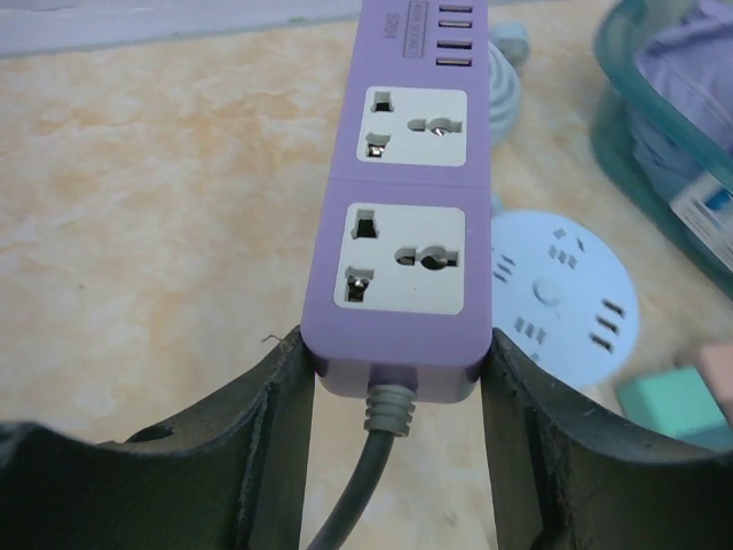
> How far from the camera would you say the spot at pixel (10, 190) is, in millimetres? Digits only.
301
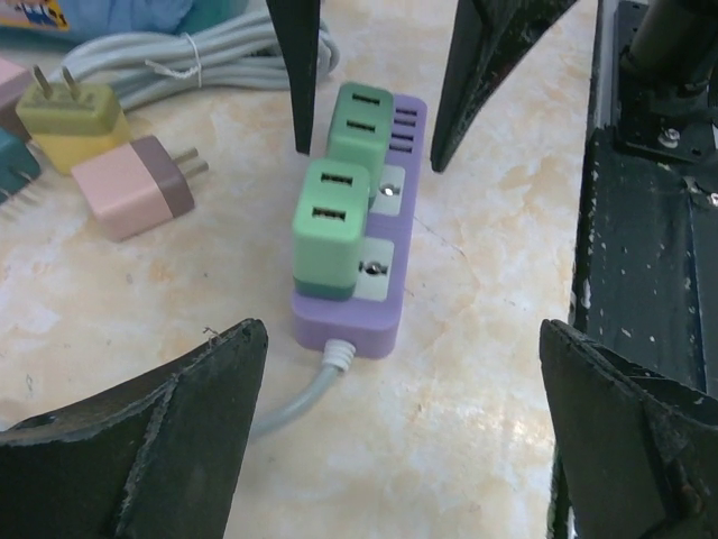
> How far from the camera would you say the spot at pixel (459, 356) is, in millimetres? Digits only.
235
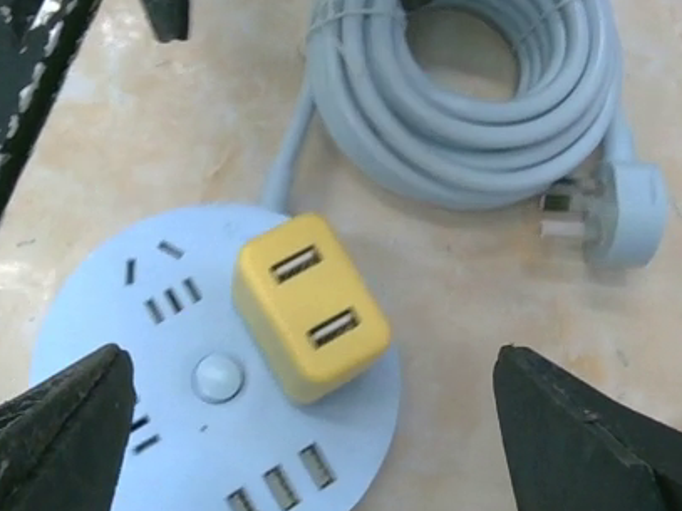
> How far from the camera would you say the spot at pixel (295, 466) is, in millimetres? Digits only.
208
